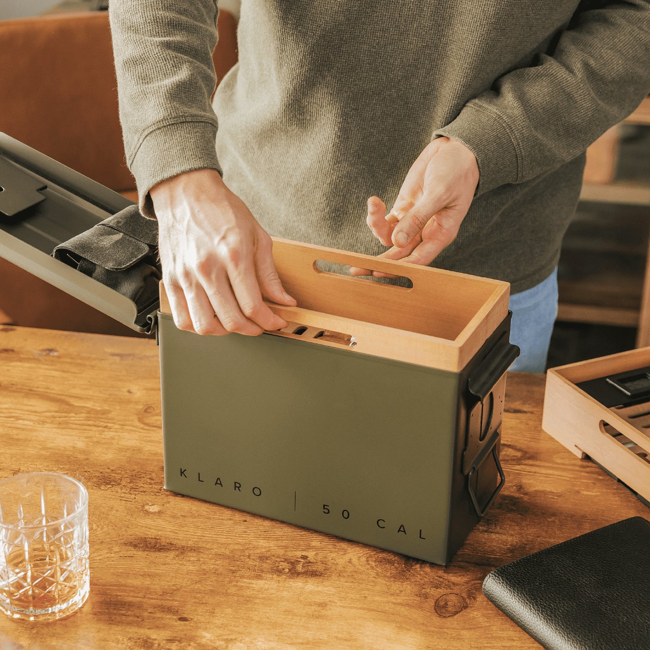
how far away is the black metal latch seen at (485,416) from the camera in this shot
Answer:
About 982 mm.
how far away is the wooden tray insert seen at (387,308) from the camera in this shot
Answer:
About 1045 mm.
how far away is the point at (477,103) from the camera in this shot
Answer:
About 1172 mm.
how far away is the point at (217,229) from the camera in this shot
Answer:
About 973 mm.
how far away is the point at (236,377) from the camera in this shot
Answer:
About 982 mm.
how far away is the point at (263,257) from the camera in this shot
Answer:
About 985 mm.
